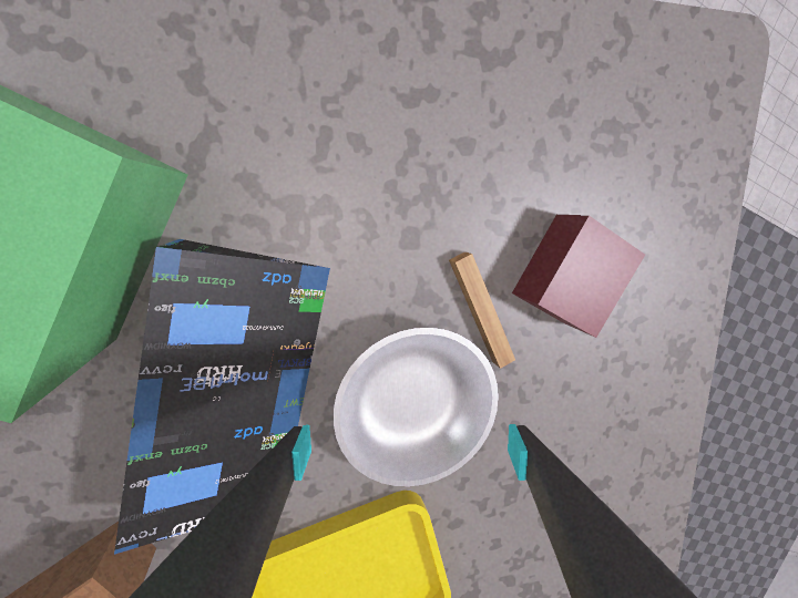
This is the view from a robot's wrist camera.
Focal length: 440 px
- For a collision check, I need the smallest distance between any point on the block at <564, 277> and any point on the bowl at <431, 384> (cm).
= 3
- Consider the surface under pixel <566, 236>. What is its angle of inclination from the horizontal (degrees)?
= 90
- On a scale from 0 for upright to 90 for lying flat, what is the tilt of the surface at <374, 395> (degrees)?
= 87
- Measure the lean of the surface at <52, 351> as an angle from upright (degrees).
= 0
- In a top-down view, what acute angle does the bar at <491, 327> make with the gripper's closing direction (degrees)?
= 66
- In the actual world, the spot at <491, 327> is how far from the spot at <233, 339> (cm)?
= 12
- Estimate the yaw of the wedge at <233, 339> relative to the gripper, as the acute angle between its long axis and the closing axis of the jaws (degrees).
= 76
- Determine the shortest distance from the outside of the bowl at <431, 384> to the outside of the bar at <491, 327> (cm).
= 1
